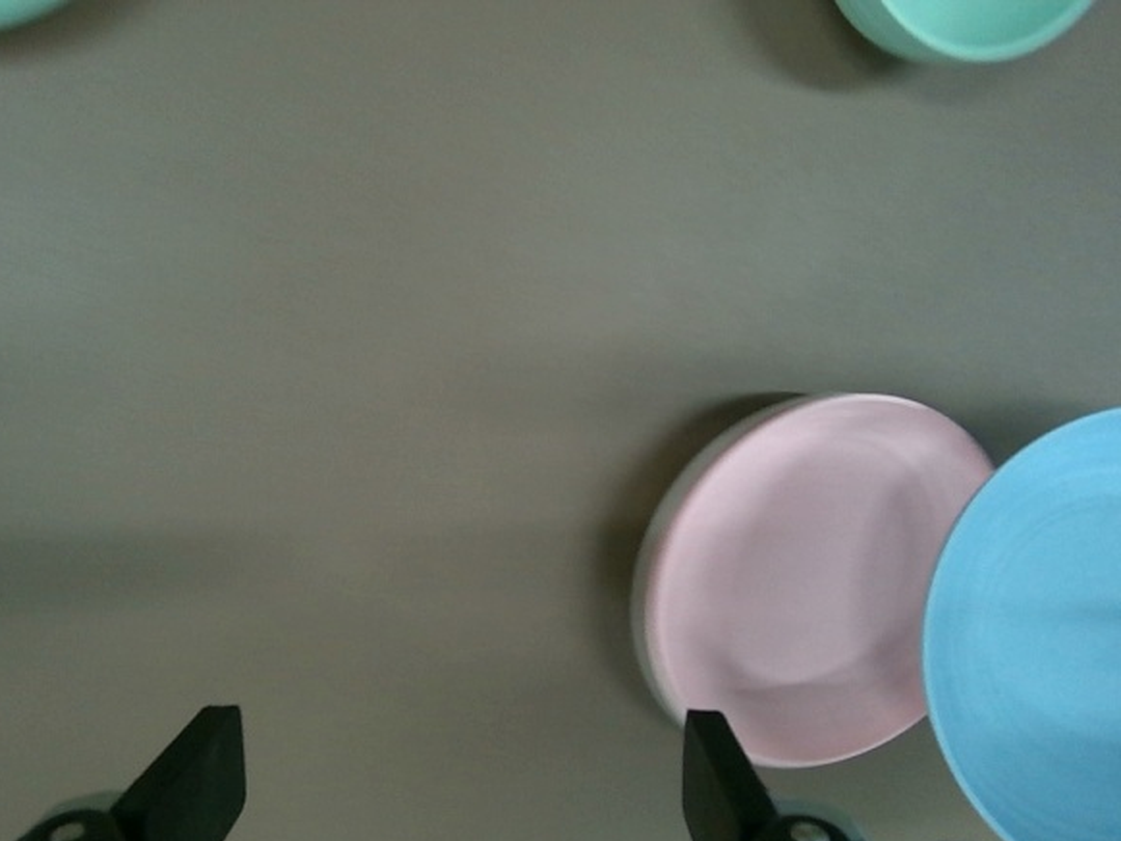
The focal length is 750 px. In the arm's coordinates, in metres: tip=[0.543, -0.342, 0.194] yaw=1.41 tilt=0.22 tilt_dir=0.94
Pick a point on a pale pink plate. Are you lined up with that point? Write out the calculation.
Pale pink plate: pixel (813, 581)
Spot straight below the gripper: (404, 529)
Gap right in the image ≈ 0.206 m
Gap up in the image ≈ -0.040 m
Image right, in the arm's axes = (cos(yaw), sin(yaw)) = (cos(1.41), sin(1.41)) = (0.160, 0.987)
Image up, in the arm's axes = (-sin(yaw), cos(yaw)) = (-0.987, 0.160)
Move = gap right · image right + gap up · image up = 0.206 · (0.160, 0.987) + (-0.040) · (-0.987, 0.160) = (0.072, 0.197) m
Goal = tip + move = (0.543, -0.342) + (0.072, 0.197) = (0.615, -0.145) m
Length of the move = √(0.072² + 0.197²) = 0.210 m
Lined up (within 0.02 m)? 0.210 ≥ 0.02, so no
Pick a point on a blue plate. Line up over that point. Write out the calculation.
Blue plate: pixel (1044, 658)
Spot straight below the gripper: (404, 529)
Gap right in the image ≈ 0.324 m
Gap up in the image ≈ -0.083 m
Image right, in the arm's axes = (cos(yaw), sin(yaw)) = (cos(1.41), sin(1.41)) = (0.160, 0.987)
Image up, in the arm's axes = (-sin(yaw), cos(yaw)) = (-0.987, 0.160)
Move = gap right · image right + gap up · image up = 0.324 · (0.160, 0.987) + (-0.083) · (-0.987, 0.160) = (0.134, 0.307) m
Goal = tip + move = (0.543, -0.342) + (0.134, 0.307) = (0.677, -0.035) m
Length of the move = √(0.134² + 0.307²) = 0.335 m
Already lined up (within 0.02 m)? 0.335 ≥ 0.02, so no
